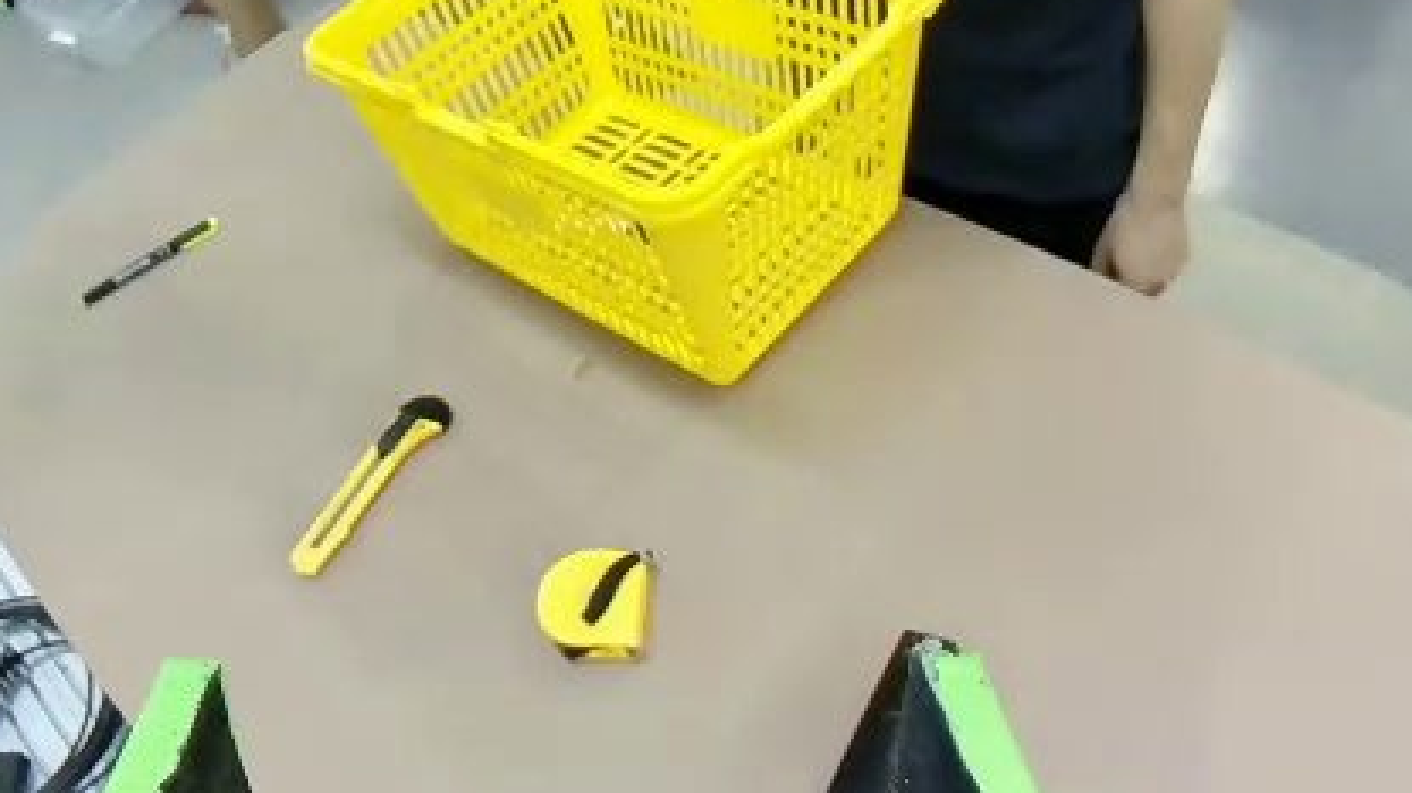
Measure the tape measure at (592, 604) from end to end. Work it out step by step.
Physical size ~ 5.9 cm
Edge pixels: (539, 604), (648, 604)
Size in the image = 648 - 539 = 109 px
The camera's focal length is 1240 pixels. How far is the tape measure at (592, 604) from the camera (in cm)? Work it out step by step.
Distance from the camera = focal length * physical size / size in the image = 1240 * 5.9 / 109 = 67.1 cm
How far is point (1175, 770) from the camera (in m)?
0.509
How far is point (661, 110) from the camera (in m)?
0.944
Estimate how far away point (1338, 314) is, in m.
1.689
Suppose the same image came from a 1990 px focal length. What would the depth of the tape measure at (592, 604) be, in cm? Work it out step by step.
Distance from the camera = focal length * physical size / size in the image = 1990 * 5.9 / 109 = 107.7 cm
